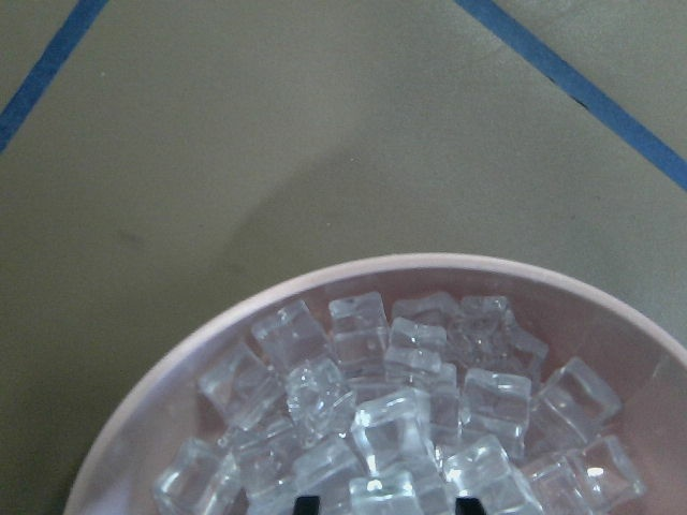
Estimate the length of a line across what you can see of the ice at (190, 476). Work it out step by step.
True span ≈ 2.8 cm
Opposite edges: (159, 476), (237, 476)
Span in pixels = 237 - 159 = 78 px
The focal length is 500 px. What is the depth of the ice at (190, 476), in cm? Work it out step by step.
Depth = focal length × true span / span in pixels = 500 × 2.8 / 78 = 17.9 cm
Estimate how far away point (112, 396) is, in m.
0.226
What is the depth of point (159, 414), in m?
0.154
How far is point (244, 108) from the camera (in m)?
0.215
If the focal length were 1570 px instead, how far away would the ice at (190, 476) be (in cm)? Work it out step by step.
Depth = focal length × true span / span in pixels = 1570 × 2.8 / 78 = 56.4 cm
